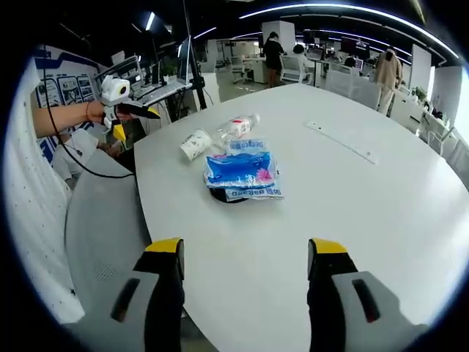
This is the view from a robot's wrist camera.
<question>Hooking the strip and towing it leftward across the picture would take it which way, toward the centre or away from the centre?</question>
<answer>toward the centre</answer>
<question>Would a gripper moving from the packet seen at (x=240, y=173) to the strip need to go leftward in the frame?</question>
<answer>no</answer>
